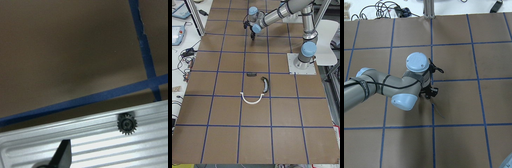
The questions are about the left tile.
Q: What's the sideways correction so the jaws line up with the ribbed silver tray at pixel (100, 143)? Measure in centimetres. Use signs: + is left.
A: 2.1
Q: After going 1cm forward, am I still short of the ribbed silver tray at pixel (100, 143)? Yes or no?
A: Yes.
